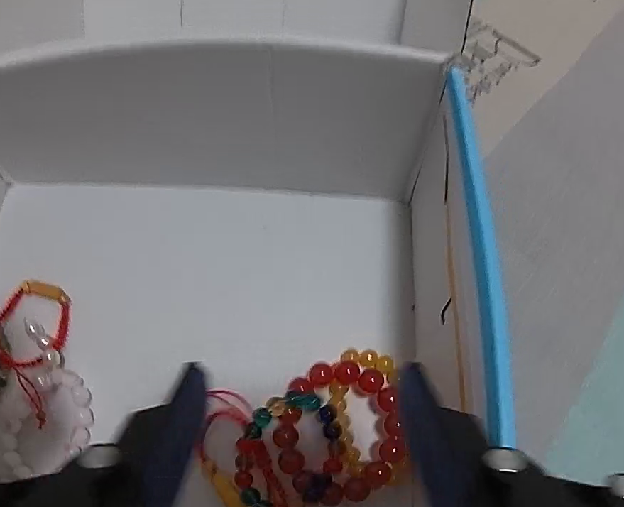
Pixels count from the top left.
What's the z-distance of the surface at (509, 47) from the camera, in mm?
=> 428 mm.
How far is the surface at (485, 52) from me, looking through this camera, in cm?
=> 41.6 cm.
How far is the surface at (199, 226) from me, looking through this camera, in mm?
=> 288 mm.
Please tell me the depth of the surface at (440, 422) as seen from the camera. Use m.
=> 0.092 m.
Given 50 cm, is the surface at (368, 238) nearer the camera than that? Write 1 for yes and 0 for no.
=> 1
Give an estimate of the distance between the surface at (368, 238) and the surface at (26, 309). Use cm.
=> 24.1 cm.
